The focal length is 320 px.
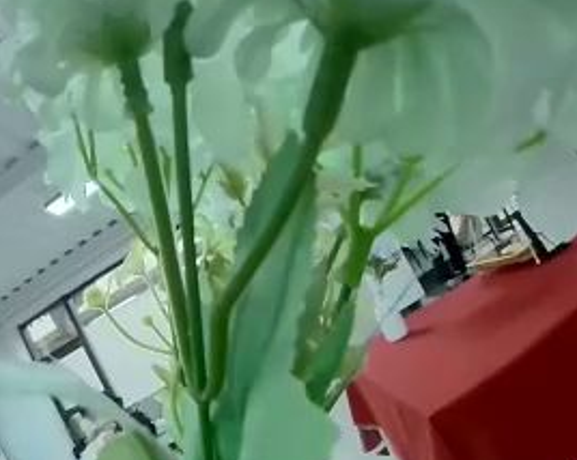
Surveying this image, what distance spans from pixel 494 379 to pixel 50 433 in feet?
15.839

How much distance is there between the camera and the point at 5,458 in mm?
2671

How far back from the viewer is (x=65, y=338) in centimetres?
344.3

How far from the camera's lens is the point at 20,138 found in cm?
187.0

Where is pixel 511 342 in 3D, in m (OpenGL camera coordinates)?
(0.366, -0.162, -0.464)

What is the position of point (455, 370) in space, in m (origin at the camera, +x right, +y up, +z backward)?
(0.282, -0.217, -0.482)

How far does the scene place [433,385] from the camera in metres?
0.471

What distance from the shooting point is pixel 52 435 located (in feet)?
9.687

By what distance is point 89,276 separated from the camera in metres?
3.598

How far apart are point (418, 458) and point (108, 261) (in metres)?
4.071

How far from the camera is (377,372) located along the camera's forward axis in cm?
66.3

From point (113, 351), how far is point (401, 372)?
3989 mm

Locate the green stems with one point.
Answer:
[203, 379]

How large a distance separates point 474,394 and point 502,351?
0.103 m

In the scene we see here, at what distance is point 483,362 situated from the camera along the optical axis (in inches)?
17.98
